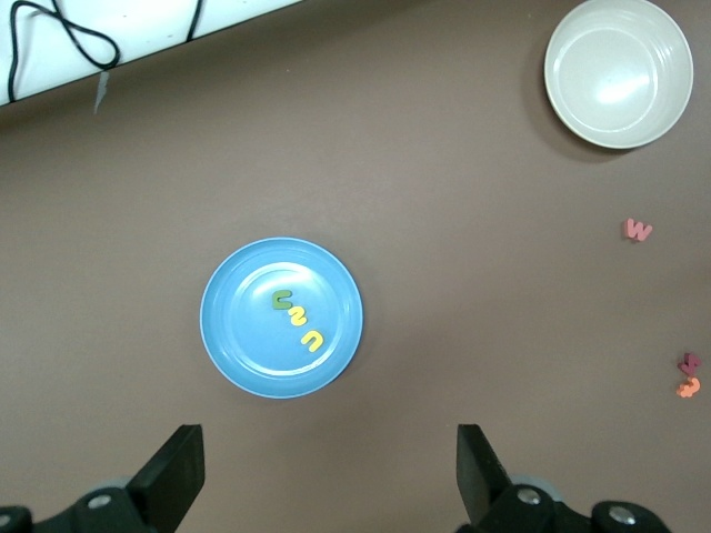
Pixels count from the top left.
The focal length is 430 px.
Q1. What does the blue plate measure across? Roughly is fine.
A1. approx. 20 centimeters

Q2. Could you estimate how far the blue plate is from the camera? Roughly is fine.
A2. approx. 55 centimeters

